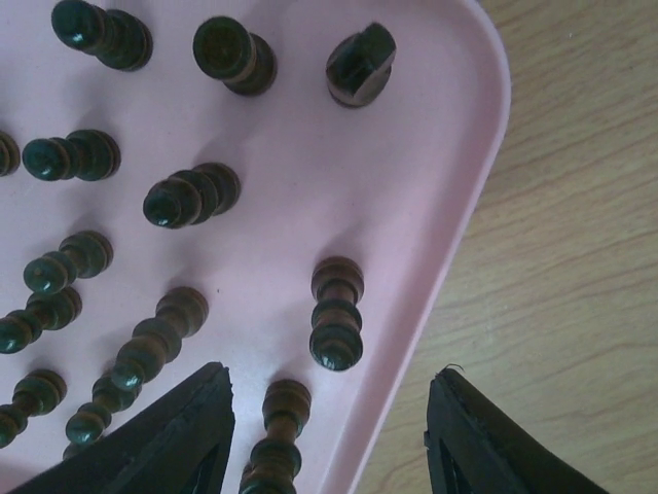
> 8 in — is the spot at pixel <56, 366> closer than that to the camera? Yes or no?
Yes
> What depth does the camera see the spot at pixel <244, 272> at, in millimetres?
139 mm.
